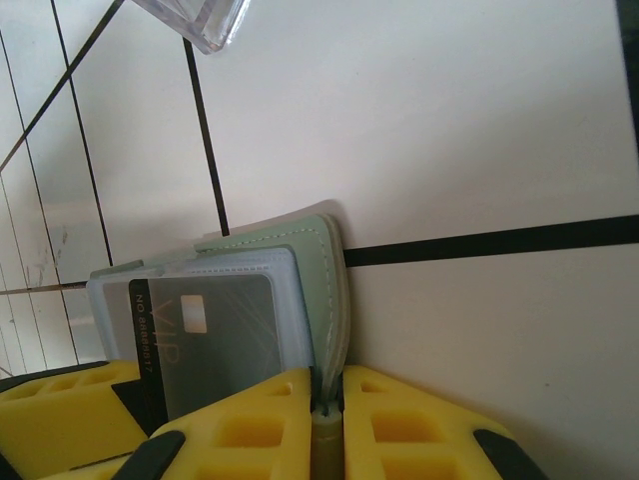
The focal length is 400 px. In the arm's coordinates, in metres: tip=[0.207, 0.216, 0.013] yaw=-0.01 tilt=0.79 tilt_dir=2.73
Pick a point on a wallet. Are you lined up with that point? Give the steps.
Wallet: at (324, 251)
Where the gripper would land, going straight down: (327, 390)
Offset right in the image ≈ 0.000 m
Offset up in the image ≈ 0.033 m
Image right, in the arm's axes = (cos(yaw), sin(yaw)) = (cos(-0.01), sin(-0.01)) = (1.000, -0.010)
Image up, in the arm's axes = (-sin(yaw), cos(yaw)) = (0.010, 1.000)
Move = offset right × image right + offset up × image up = 0.000 × (1.000, -0.010) + 0.033 × (0.010, 1.000) = (0.000, 0.033) m
Goal = tip + move = (0.207, 0.216) + (0.000, 0.033) = (0.207, 0.249) m
Distance to move = √(0.000² + 0.033²) = 0.033 m
Lined up (within 0.02 m)? 0.033 ≥ 0.02, so no
